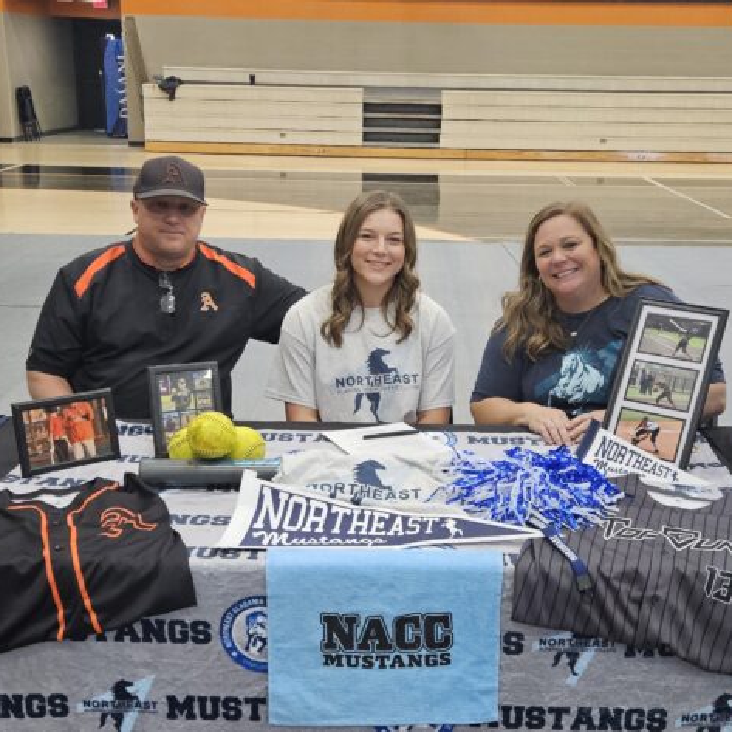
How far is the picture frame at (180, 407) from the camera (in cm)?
209.6
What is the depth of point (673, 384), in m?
2.12
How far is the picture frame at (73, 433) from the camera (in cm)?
204.3
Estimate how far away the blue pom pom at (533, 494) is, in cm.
190.6
